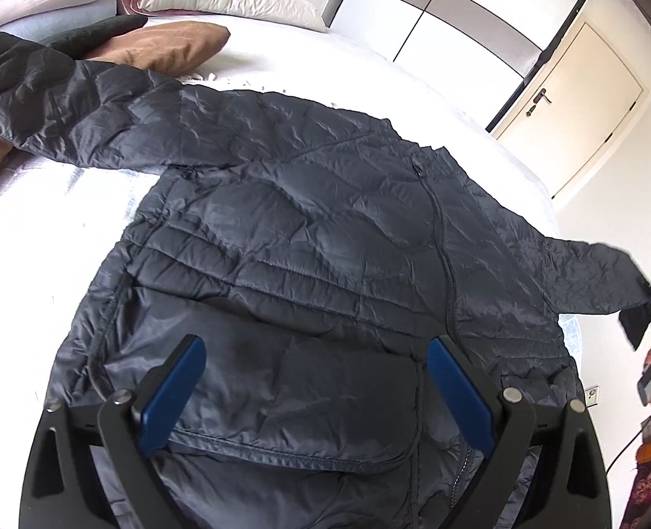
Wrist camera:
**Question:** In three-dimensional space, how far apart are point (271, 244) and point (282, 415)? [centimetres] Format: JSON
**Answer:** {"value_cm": 12.4}

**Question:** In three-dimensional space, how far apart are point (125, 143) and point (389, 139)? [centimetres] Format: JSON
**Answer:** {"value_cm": 37.6}

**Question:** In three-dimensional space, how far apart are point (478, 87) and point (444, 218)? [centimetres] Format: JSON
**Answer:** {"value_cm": 185.9}

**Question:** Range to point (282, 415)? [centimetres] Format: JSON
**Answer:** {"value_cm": 13.3}

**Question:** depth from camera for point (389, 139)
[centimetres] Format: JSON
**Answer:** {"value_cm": 41.0}

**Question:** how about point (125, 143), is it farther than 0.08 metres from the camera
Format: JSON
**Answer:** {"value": true}

